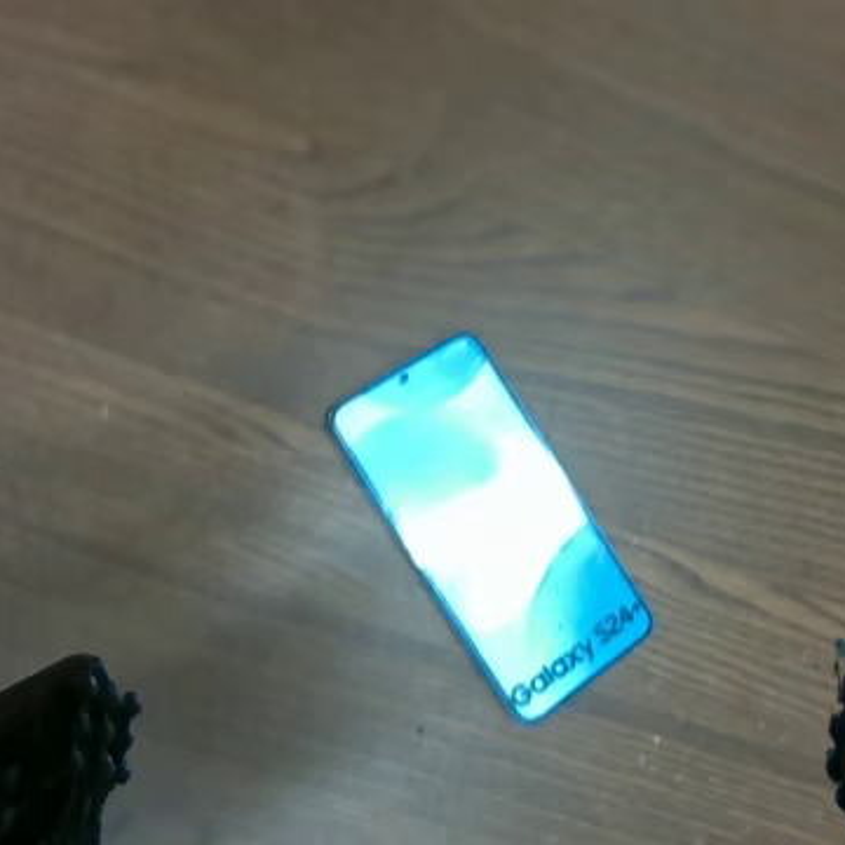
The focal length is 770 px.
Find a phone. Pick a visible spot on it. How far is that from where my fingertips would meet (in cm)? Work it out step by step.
Where the fingertips would meet: at (478, 694), depth ≈ 9.5 cm
Phone: at (501, 538), depth ≈ 32.7 cm
Ahead = object depth - fingertip depth = 32.7 - 9.5 = 23.2 cm
Right of the fingertips ≈ 0.7 cm
Down from the fingertips ≈ 1.5 cm
Straight-line distance = sqrt(ahead^2 + right^2 + down^2) = sqrt(23.2^2 + 0.7^2 + 1.5^2) = 23.3 cm
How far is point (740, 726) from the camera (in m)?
0.350
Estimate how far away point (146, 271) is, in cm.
31.6
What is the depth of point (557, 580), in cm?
33.0
